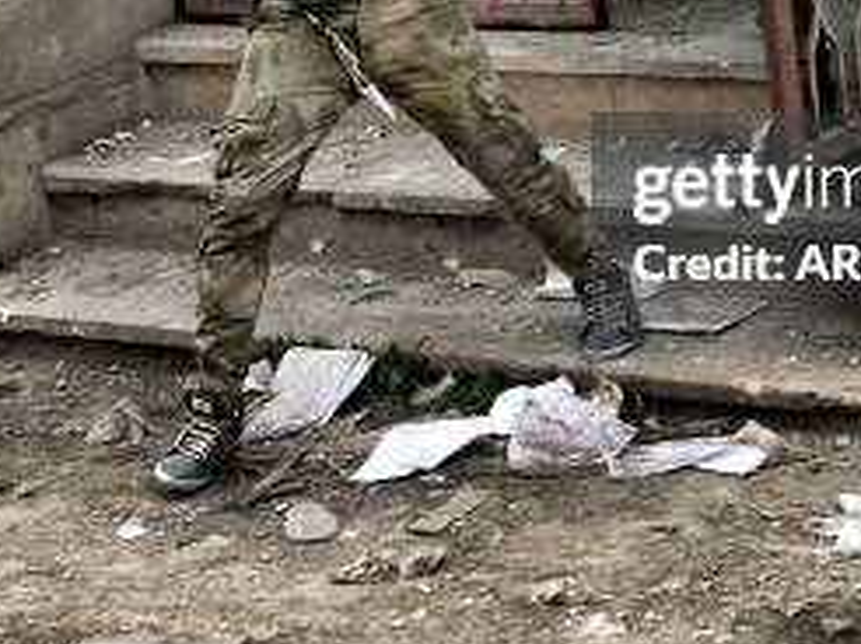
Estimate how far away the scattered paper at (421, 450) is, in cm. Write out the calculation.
Edge pixels: (358, 467), (493, 433)
Physical size ≈ 32.6 cm
Apparent size = √((493 − 358)² + (467 − 433)²) = 139 px
Focal length ≈ 3620 px
Depth = focal length × physical size ÷ apparent size = 3620 × 32.6 ÷ 139 = 849.0 cm
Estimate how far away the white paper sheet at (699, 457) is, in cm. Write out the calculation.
Edge pixels: (615, 459), (769, 457)
Physical size ≈ 34.9 cm
Apparent size = √((769 − 615)² + (459 − 457)²) = 154 px
Depth = focal length × physical size ÷ apparent size = 3620 × 34.9 ÷ 154 = 820.4 cm
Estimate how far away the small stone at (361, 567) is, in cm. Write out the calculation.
Edge pixels: (332, 574), (399, 569)
Physical size ≈ 14.8 cm
Apparent size = √((399 − 332)² + (574 − 569)²) = 67 px
Depth = focal length × physical size ÷ apparent size = 3620 × 14.8 ÷ 67 = 799.6 cm
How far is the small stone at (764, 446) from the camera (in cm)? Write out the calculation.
Edge pixels: (743, 423), (780, 459)
Physical size ≈ 11.7 cm
Apparent size = √((780 − 743)² + (459 − 423)²) = 52 px
Depth = focal length × physical size ÷ apparent size = 3620 × 11.7 ÷ 52 = 814.5 cm
